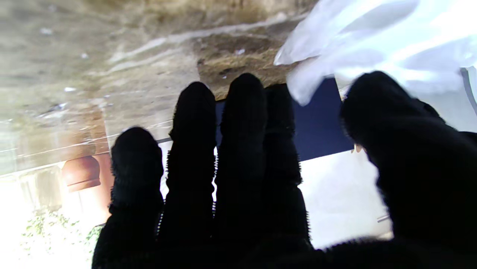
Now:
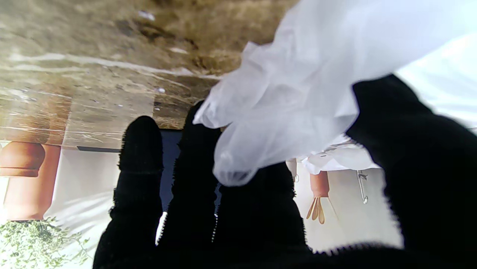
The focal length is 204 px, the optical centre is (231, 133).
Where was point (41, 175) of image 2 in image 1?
[103, 182]
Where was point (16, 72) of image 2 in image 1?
[106, 76]
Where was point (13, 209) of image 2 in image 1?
[92, 216]
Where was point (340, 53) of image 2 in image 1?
out of view
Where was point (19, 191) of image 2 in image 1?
[90, 200]
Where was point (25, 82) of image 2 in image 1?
[110, 85]
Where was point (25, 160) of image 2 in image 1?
[84, 173]
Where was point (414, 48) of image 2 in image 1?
out of view
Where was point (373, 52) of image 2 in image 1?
out of view
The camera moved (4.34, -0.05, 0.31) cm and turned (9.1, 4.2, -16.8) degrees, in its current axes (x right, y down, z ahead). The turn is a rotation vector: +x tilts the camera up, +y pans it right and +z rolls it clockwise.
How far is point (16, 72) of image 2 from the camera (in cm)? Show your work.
Same point in image 1: (106, 76)
Lens distortion: too large to triangulate
Depth by eye ≈ 9.4 cm
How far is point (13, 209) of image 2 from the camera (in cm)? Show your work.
Same point in image 1: (92, 216)
Lens distortion: too large to triangulate
Depth by eye ≈ 40.4 cm
